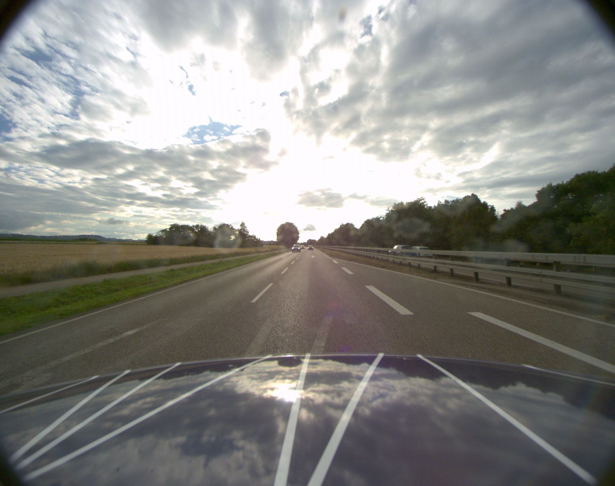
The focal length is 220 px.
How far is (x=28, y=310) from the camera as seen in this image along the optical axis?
25.0 feet

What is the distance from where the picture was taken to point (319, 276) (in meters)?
11.1

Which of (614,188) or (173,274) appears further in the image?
(614,188)

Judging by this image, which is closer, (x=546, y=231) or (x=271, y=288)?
(x=271, y=288)

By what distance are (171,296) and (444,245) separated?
5539cm

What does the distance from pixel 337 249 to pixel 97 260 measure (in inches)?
1477

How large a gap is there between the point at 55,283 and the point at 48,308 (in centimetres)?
591

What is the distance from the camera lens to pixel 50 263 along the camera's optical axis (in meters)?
14.9

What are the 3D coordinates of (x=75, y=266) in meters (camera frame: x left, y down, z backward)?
(14.99, 1.36, -13.85)

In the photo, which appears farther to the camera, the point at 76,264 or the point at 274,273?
the point at 76,264

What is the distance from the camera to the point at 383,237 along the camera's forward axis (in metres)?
55.4

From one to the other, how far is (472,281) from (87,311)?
13.2 meters

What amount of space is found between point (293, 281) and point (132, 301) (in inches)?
228

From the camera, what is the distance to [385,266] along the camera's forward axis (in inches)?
571

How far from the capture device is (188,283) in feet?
32.7

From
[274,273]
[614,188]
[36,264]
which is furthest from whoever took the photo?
[614,188]

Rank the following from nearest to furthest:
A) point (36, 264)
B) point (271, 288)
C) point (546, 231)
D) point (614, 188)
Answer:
point (271, 288) < point (36, 264) < point (614, 188) < point (546, 231)

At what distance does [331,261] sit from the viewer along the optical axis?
65.6ft

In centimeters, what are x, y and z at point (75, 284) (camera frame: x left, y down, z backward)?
(1279, 214, -1185)

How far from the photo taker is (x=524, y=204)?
36911 millimetres

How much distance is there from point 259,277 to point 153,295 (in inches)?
190

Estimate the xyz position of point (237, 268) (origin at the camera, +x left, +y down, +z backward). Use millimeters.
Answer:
(5194, 1704, -15699)

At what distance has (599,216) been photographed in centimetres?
2041
